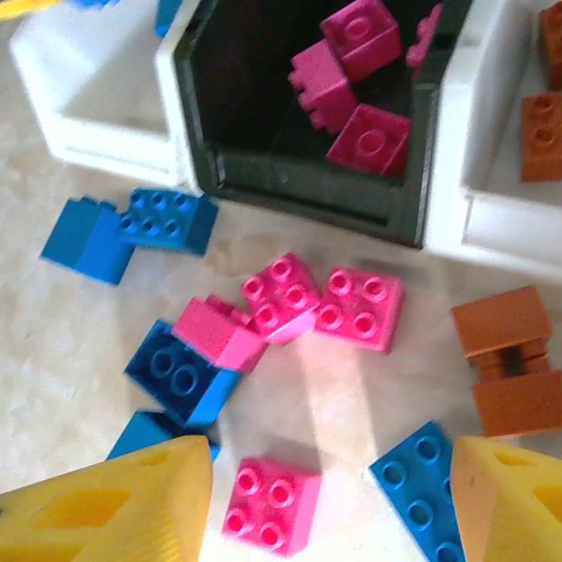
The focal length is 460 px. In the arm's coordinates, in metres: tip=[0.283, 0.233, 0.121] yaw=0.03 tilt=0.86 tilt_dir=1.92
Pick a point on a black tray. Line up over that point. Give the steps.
Black tray: at (307, 193)
Spot straight below the gripper: (413, 457)
Gap right in the image ≈ -0.038 m
Gap up in the image ≈ 0.111 m
Image right, in the arm's axes = (cos(yaw), sin(yaw)) = (cos(0.03), sin(0.03)) = (1.000, 0.030)
Image up, in the arm's axes = (-sin(yaw), cos(yaw)) = (-0.030, 1.000)
Move = gap right × image right + gap up × image up = -0.038 × (1.000, 0.030) + 0.111 × (-0.030, 1.000) = (-0.041, 0.110) m
Target = tip + move = (0.283, 0.233) + (-0.041, 0.110) = (0.242, 0.343) m
Distance to move = √((-0.041)² + 0.110²) = 0.117 m
Lined up before moving (within 0.02 m)? 0.117 ≥ 0.02, so no
